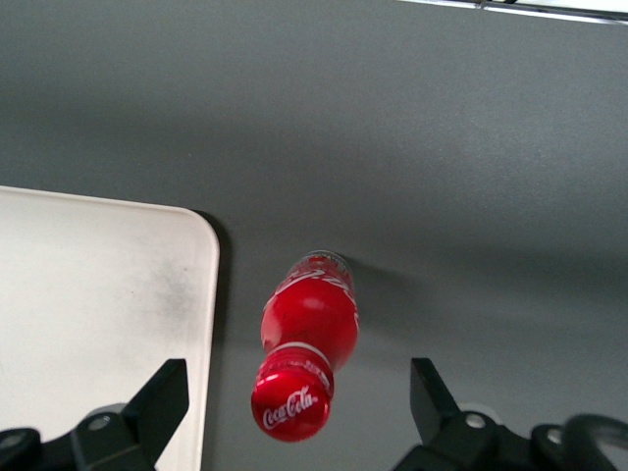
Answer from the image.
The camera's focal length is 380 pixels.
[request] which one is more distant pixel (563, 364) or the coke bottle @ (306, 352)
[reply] Pixel (563, 364) is the more distant one.
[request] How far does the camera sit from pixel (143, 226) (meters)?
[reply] Roughly 0.305 m.
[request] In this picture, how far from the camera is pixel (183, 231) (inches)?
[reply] 12.0 in, roughly.
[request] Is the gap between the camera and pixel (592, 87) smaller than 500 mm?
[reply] Yes.
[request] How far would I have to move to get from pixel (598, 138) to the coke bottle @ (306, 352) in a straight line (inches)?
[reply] 11.5 in or so.
